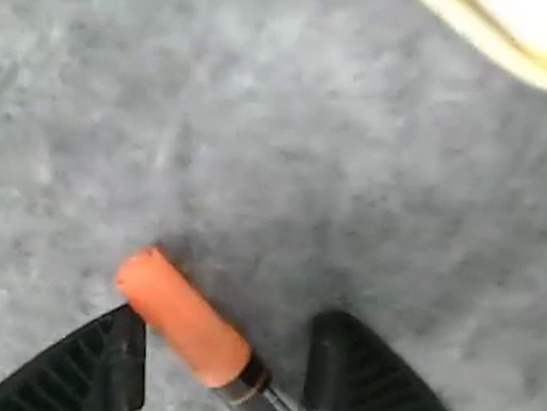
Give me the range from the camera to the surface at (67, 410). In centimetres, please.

10 cm.

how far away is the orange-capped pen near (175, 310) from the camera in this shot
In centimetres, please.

11 cm.

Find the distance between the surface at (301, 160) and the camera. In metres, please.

0.10 m.

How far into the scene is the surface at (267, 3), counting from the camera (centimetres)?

9 cm.

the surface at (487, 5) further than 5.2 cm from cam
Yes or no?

Yes.

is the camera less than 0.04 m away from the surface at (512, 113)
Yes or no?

No.

